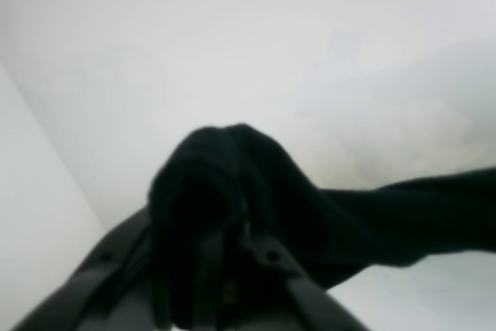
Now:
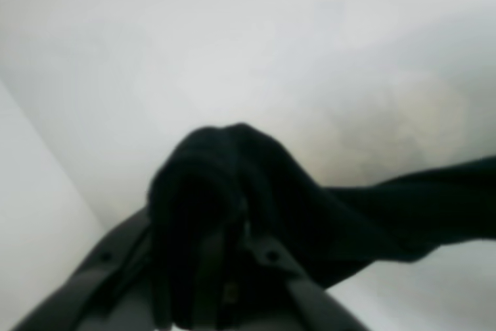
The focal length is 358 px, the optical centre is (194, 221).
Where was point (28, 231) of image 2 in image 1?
[49, 254]
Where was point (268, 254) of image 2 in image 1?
on the gripper
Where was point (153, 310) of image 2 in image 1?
on the gripper
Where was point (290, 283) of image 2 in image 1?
on the gripper
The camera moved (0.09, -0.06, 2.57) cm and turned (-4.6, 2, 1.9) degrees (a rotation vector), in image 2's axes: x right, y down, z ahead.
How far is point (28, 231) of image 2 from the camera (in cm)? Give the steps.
Same point in image 1: (49, 254)
Lens distortion: small
With the camera's turn undone = (49, 254) rotated by (4.6, -2, -1.9) degrees = (36, 230)
Disparity in x = 36 - 28 = 8 px, too small to triangulate
Depth: about 55.5 cm
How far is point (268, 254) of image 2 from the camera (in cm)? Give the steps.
Same point in image 1: it moves with the camera, so can't triangulate
Depth: about 9.1 cm
